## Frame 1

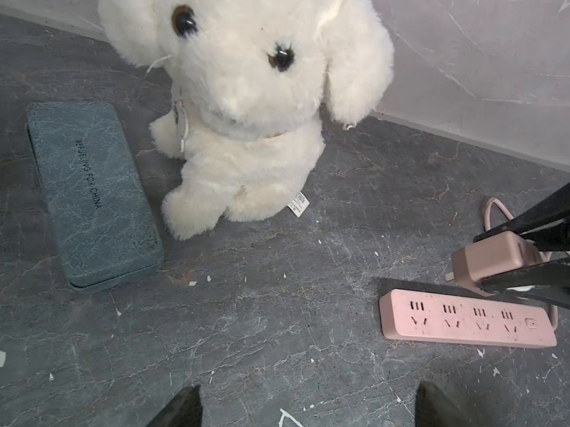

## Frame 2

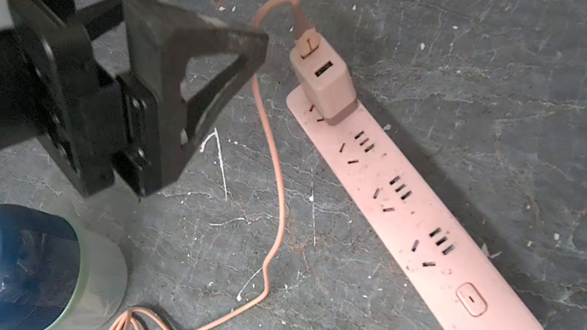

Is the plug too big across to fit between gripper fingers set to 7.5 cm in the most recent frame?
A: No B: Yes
A
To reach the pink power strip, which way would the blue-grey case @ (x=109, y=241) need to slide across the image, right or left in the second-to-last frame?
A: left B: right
B
